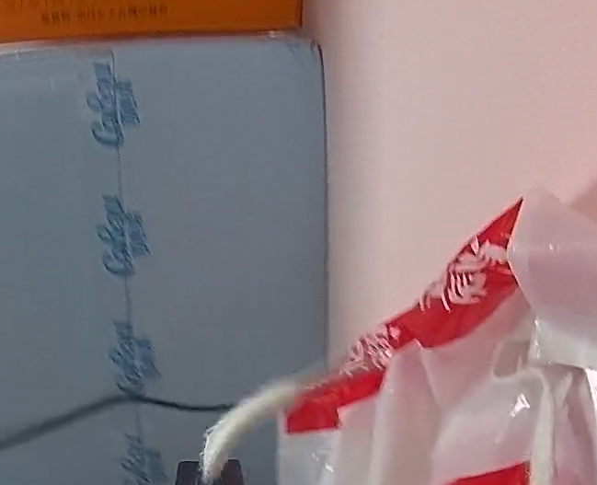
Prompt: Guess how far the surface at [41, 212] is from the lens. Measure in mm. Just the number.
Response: 435

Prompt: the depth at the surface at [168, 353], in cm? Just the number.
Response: 47.5

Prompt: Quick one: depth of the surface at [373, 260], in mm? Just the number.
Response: 394

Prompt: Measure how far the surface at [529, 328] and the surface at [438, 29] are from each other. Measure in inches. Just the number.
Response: 5.7

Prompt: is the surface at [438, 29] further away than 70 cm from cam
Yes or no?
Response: No

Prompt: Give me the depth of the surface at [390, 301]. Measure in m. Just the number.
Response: 0.371

